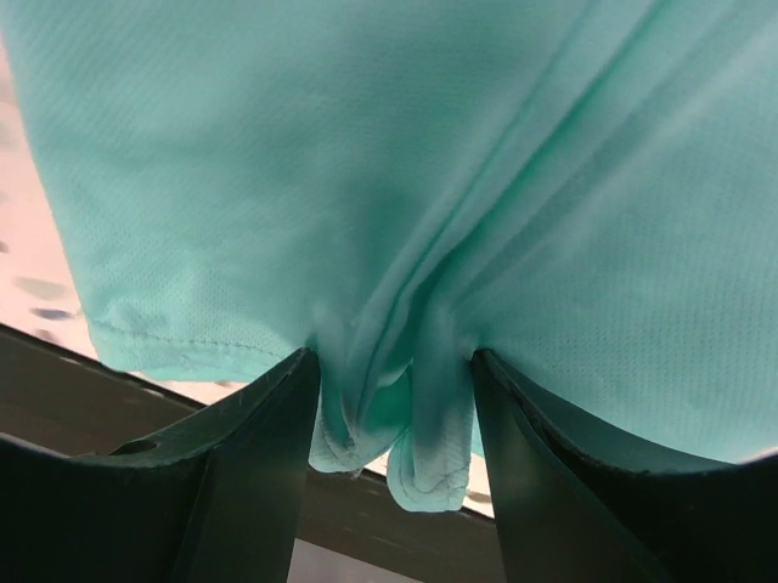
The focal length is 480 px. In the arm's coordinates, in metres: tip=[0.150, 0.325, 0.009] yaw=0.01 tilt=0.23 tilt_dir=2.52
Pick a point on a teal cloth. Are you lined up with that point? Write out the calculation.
Teal cloth: pixel (395, 187)
Going straight down, the gripper lands at: (394, 356)
Error right in the picture ≈ 0.001 m
Error up in the picture ≈ 0.057 m
Picture right, in the arm's axes = (cos(yaw), sin(yaw)) = (cos(0.01), sin(0.01)) = (1.000, 0.010)
Picture up, in the arm's axes = (-sin(yaw), cos(yaw)) = (-0.010, 1.000)
Move = error right × picture right + error up × picture up = 0.001 × (1.000, 0.010) + 0.057 × (-0.010, 1.000) = (0.000, 0.057) m
Goal = tip + move = (0.150, 0.325) + (0.000, 0.057) = (0.150, 0.382) m
Distance to move = √(0.000² + 0.057²) = 0.057 m
Lined up (within 0.02 m)? 0.057 ≥ 0.02, so no
